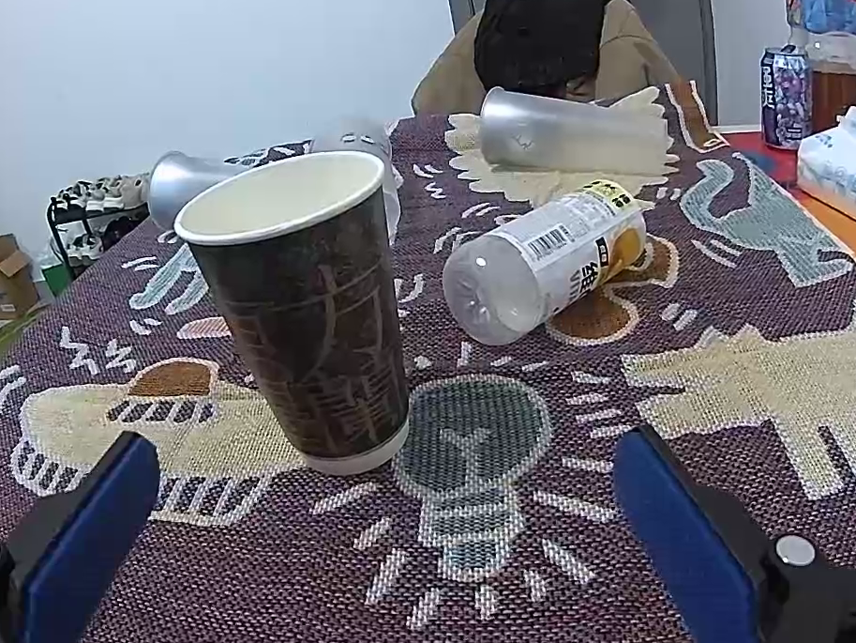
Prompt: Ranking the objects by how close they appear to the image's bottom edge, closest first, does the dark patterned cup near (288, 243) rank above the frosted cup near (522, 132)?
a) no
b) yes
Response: b) yes

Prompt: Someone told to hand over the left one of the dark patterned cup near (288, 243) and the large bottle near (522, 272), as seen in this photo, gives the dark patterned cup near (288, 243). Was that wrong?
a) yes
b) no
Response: b) no

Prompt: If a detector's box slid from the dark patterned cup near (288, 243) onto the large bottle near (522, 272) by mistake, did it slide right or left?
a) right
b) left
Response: a) right

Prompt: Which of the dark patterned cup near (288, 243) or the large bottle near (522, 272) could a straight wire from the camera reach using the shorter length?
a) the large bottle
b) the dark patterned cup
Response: b) the dark patterned cup

